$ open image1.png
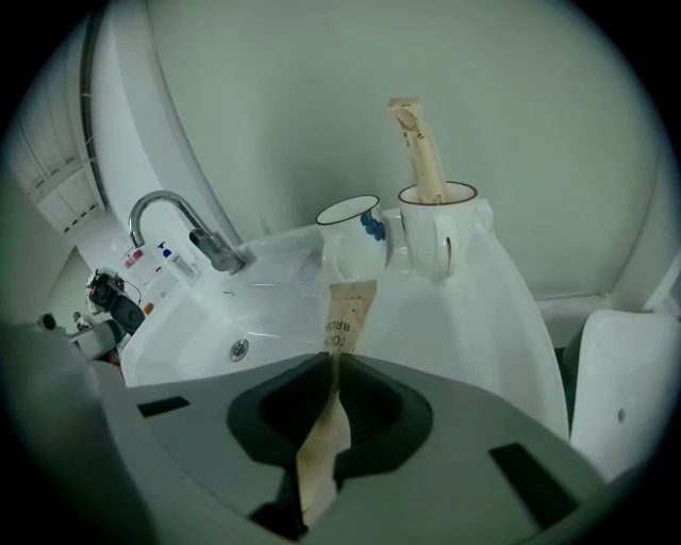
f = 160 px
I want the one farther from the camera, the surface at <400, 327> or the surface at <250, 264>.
surface at <250, 264>
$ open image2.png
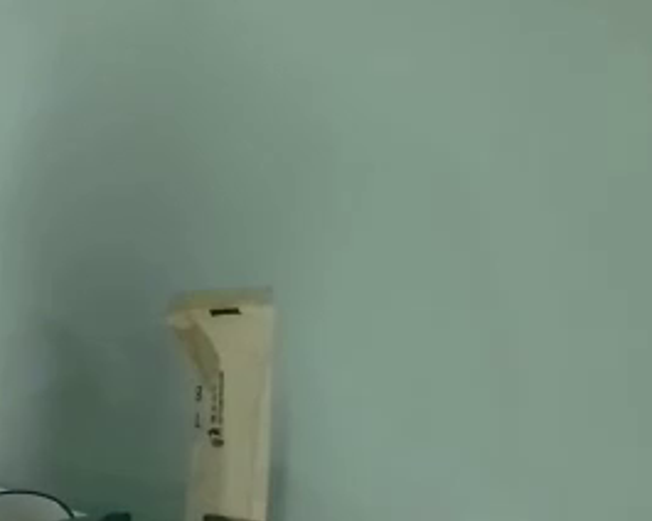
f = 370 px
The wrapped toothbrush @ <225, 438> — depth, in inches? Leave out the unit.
5.0
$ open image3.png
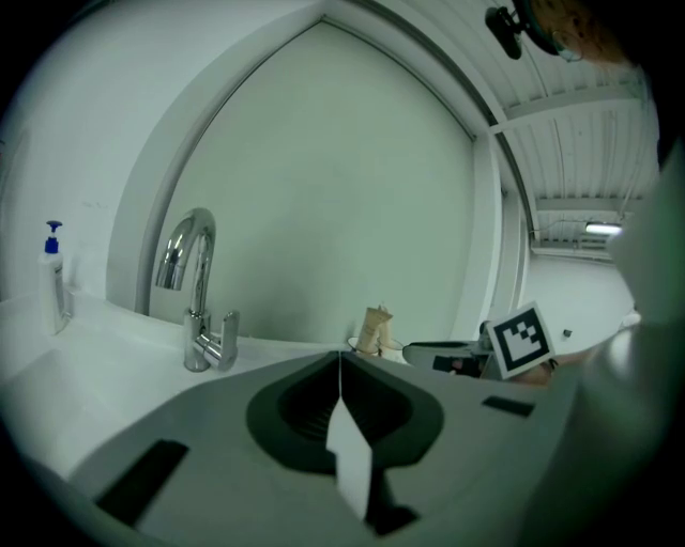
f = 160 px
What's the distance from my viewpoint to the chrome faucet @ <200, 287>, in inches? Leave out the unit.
7.8
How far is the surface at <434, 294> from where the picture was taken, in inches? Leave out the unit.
32.1
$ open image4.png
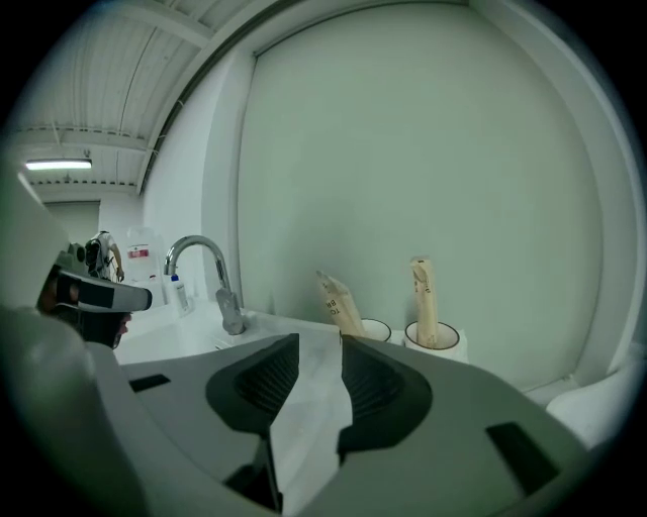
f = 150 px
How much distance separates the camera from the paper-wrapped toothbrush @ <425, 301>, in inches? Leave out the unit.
8.0
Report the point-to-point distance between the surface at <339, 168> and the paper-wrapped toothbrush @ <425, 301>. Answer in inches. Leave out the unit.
16.3
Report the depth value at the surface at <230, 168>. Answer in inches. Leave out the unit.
23.2
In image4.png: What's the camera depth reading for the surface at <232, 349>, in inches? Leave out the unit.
2.8
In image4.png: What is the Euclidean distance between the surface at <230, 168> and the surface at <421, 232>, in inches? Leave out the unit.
31.5
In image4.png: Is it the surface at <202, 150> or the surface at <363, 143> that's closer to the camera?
surface at <363, 143>
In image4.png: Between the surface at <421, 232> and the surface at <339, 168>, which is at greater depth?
surface at <339, 168>
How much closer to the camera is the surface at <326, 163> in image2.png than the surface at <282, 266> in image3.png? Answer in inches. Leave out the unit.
6.4
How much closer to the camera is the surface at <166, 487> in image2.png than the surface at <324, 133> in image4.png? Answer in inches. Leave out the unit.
5.4
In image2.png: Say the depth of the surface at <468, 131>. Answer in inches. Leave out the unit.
11.6
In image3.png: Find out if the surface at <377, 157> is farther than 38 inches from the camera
Nope
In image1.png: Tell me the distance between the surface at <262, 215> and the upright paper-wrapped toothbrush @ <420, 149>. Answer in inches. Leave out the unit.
19.3
